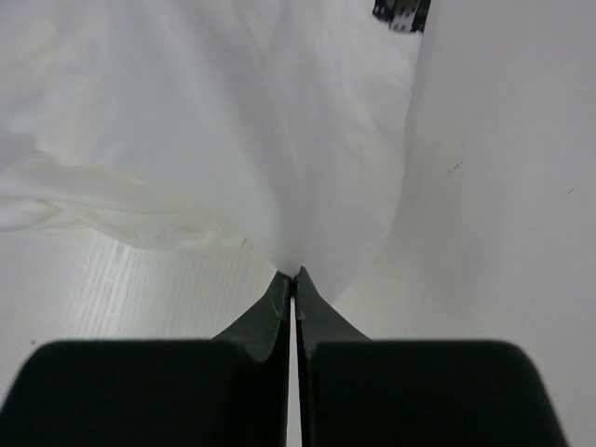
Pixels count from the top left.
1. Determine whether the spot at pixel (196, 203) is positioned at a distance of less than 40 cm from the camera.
Yes
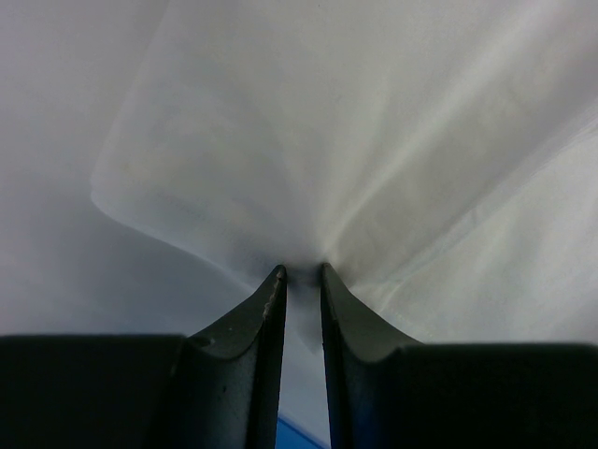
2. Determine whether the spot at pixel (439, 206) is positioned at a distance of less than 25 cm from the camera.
Yes
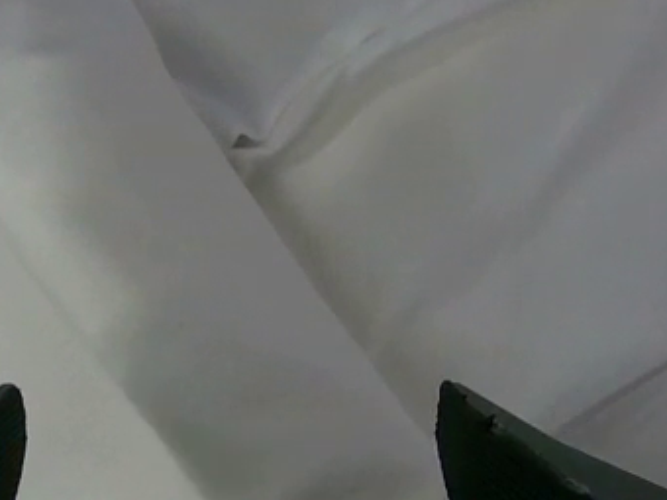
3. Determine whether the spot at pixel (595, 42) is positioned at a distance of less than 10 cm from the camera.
No
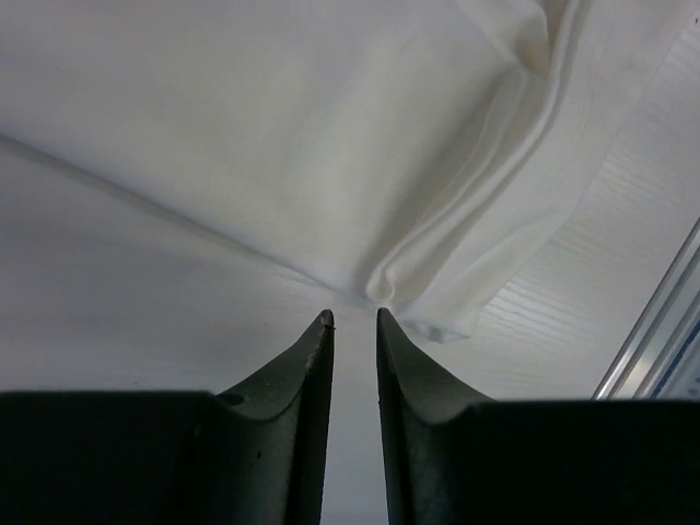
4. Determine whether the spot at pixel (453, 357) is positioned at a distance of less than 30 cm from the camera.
Yes
